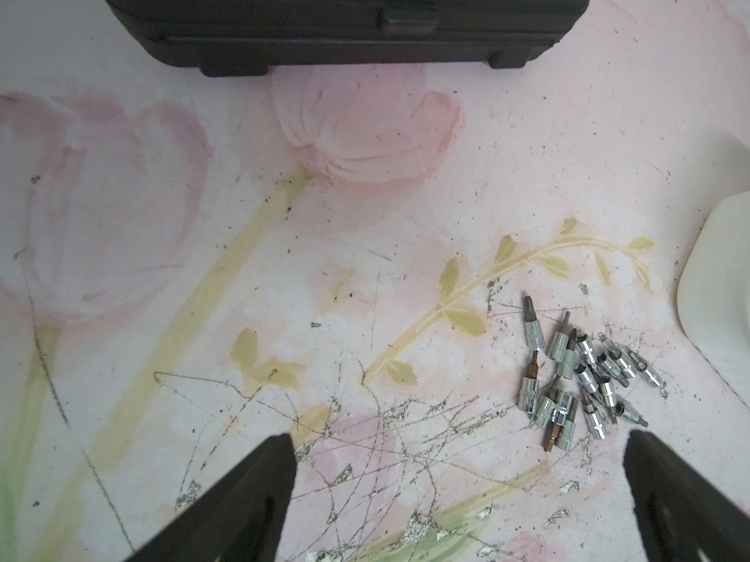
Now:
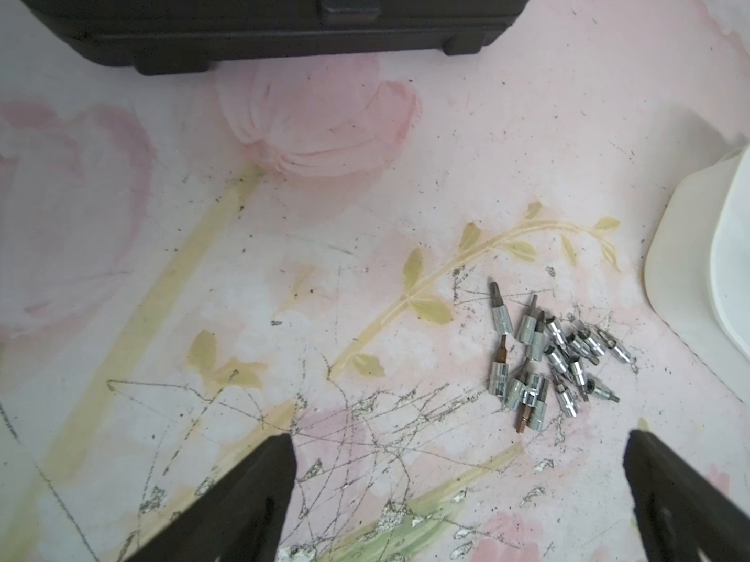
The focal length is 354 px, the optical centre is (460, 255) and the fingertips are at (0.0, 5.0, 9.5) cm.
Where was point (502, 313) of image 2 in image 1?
[534, 328]
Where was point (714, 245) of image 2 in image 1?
out of view
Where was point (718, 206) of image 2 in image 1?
out of view
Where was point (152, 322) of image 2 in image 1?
[199, 317]
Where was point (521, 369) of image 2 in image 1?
[551, 386]
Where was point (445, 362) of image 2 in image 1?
[477, 374]
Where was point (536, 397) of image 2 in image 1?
[565, 416]
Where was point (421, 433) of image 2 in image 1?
[450, 445]
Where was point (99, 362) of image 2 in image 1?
[147, 353]
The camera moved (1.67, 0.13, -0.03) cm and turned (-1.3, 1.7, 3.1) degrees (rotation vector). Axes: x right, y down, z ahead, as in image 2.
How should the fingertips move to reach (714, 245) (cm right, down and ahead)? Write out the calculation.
In image 1: out of view, so can't triangulate
Estimated depth ≈ 24.3 cm
Right of the camera = (x − centre x) × depth ÷ focal length = (714 − 460) × 24.3 ÷ 354 = 17.4 cm
Down from the camera = (y − centre y) × depth ÷ focal length = (245 − 255) × 24.3 ÷ 354 = -0.7 cm
From the fingertips = (right, down, depth) − fingertips = (17.4, -0.7, 24.3) − (0.0, 5.0, 9.5) = (17.4, -5.7, 14.8) cm
Between the fingers? no
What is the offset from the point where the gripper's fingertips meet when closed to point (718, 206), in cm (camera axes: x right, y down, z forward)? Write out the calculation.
In image 1: out of view, so can't triangulate
Estimated depth ≈ 25.6 cm
Right of the camera ≈ 18.7 cm
Down from the camera ≈ -3.3 cm
From the fingertips = (right, down, depth) − fingertips = (18.7, -3.3, 25.6) − (0.0, 5.0, 9.5) = (18.7, -8.3, 16.1) cm
Between the fingers? no
